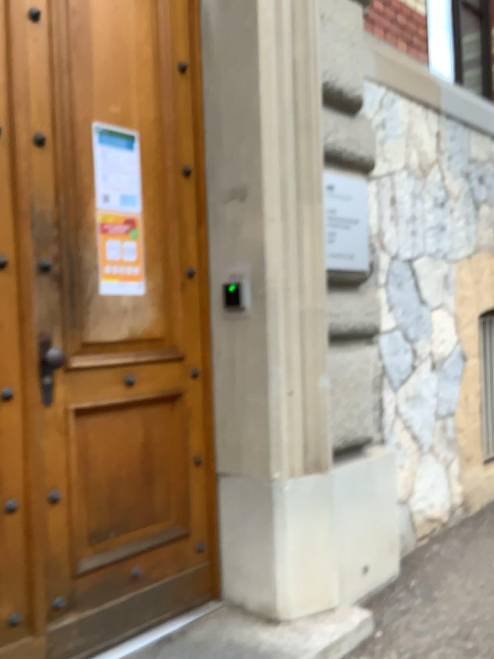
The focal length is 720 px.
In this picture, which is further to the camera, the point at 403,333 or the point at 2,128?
the point at 403,333

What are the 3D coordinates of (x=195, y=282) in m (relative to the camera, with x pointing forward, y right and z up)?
(2.91, -0.21, 0.19)

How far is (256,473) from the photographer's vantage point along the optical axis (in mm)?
2808

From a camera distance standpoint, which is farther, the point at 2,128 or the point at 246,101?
the point at 246,101

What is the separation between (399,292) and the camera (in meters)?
3.73

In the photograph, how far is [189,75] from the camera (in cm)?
295

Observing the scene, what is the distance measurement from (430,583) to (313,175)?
1958 millimetres

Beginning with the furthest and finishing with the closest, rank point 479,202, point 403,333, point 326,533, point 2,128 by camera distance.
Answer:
1. point 479,202
2. point 403,333
3. point 326,533
4. point 2,128

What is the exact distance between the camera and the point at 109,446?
2581 millimetres

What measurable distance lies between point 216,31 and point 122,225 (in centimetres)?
88

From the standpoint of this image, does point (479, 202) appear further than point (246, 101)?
Yes

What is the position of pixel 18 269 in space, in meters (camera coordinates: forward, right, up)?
(2.27, -0.72, 0.19)

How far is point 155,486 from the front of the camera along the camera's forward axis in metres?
2.76

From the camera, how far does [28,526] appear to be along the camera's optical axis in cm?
229

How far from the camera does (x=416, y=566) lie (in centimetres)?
358

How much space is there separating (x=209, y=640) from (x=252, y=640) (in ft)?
0.52

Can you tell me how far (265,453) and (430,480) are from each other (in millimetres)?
1645

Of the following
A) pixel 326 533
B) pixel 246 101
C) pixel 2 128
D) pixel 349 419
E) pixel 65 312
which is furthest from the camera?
pixel 349 419

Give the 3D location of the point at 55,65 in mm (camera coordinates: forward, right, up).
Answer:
(2411, -643, 886)

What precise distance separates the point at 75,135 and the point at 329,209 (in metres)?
1.12

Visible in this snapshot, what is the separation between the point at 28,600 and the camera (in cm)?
229

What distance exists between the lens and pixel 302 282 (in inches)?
111

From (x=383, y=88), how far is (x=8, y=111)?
6.59 ft
